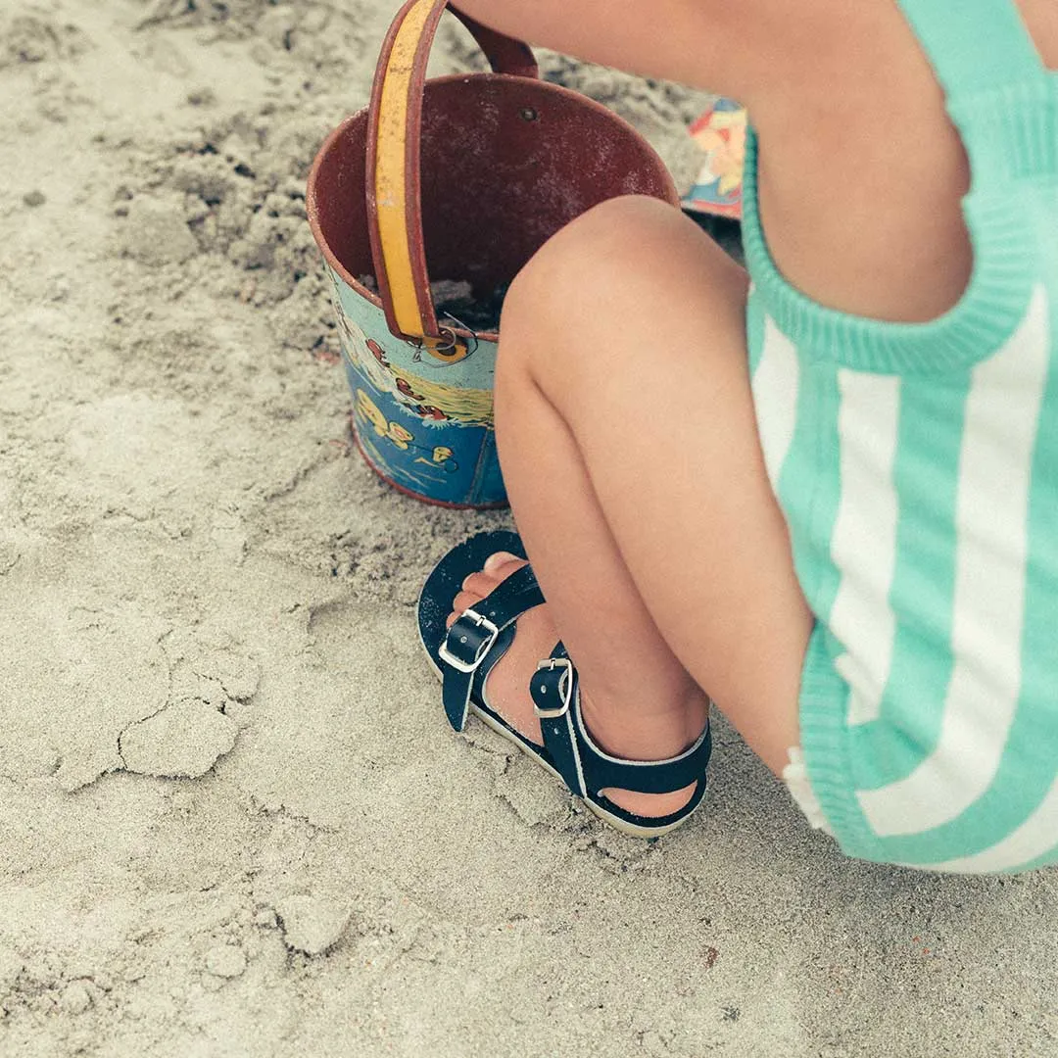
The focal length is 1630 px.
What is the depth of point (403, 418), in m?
0.697
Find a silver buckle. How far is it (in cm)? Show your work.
Location: (562, 689)
Opposite edges: (552, 719), (563, 658)
Span in pixels = √((563 − 552)² + (719 − 658)²) = 62 px
True span ≈ 2.5 cm
Depth = focal length × true span ÷ span in pixels = 1630 × 2.5 ÷ 62 = 65.7 cm
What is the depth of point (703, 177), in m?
0.885
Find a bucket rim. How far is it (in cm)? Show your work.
Location: (454, 79)
Opposite edges: (312, 225), (619, 115)
Span in pixels = √((619 − 312)² + (225 − 115)²) = 326 px
True span ≈ 13.5 cm
Depth = focal length × true span ÷ span in pixels = 1630 × 13.5 ÷ 326 = 67.5 cm
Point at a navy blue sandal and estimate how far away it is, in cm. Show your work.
Location: (546, 690)
Opposite edges: (430, 576), (671, 830)
Span in pixels = √((671 − 430)² + (830 − 576)²) = 350 px
True span ≈ 14.5 cm
Depth = focal length × true span ÷ span in pixels = 1630 × 14.5 ÷ 350 = 67.5 cm
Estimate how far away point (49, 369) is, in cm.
76.3
